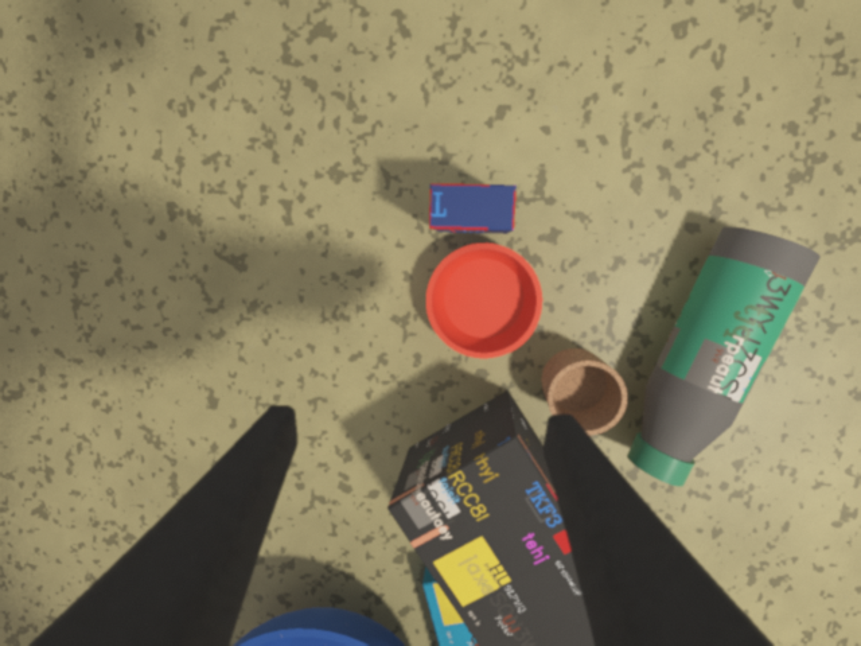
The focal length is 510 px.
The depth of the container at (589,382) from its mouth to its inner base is 0.03 meters.
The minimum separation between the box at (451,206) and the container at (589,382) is 0.07 meters.
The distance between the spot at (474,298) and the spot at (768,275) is 0.14 meters.
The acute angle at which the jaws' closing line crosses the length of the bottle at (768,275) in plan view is 71 degrees.
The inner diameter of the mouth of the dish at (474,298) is 0.05 meters.
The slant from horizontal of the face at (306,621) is 81 degrees.
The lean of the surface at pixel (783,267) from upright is 89 degrees.
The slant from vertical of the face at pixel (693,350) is 42 degrees.
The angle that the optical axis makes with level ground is 80 degrees.
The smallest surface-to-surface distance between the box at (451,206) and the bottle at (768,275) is 0.10 meters.
